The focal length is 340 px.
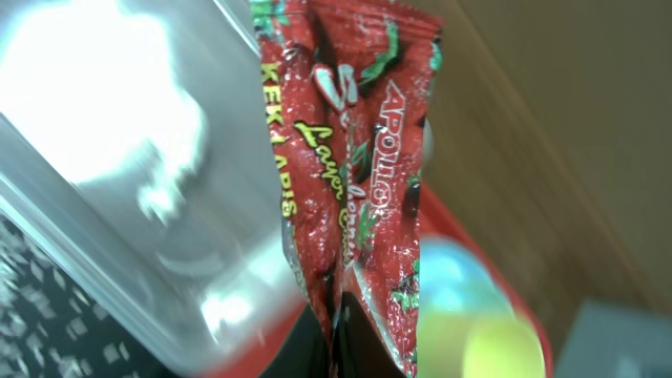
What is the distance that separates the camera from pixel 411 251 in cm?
9.7

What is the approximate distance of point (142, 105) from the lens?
0.238 meters

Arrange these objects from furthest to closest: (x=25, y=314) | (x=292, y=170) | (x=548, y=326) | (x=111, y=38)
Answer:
1. (x=548, y=326)
2. (x=111, y=38)
3. (x=25, y=314)
4. (x=292, y=170)

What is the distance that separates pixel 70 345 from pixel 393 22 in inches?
9.75

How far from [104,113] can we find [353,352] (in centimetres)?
24.3

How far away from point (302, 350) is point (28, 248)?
0.223 m

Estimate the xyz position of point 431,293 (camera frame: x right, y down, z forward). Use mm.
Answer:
(74, 82, 270)

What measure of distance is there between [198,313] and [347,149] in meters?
0.199

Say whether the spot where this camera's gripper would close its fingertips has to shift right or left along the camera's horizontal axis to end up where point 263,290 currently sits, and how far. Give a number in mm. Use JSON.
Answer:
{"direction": "left", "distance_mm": 54}

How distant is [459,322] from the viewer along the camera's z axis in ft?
0.740

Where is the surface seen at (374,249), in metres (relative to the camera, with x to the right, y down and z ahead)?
(0.010, 0.016, 0.093)

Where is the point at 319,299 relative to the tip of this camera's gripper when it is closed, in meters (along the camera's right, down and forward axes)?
(-0.003, -0.007, -0.012)

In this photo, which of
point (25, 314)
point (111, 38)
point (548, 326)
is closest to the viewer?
point (25, 314)

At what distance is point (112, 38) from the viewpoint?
0.237m

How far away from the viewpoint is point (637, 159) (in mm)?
401

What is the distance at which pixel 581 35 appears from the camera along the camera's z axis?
35.4 centimetres

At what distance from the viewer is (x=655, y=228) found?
1.475 feet

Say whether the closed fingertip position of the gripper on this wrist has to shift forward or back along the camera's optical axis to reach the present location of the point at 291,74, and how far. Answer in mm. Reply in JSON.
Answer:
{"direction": "back", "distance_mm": 18}

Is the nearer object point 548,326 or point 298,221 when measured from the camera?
point 298,221

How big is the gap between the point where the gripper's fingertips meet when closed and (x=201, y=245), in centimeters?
17.3

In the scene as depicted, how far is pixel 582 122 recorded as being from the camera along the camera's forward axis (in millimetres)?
410

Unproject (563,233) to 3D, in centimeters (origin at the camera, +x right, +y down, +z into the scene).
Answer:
(28.8, 5.6, 43.1)

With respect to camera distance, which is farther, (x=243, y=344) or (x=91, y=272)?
(x=243, y=344)

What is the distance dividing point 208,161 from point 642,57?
0.433 m

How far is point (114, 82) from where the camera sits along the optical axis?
233 mm

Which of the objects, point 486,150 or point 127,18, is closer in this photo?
point 127,18

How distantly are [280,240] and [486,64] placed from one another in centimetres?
33.4
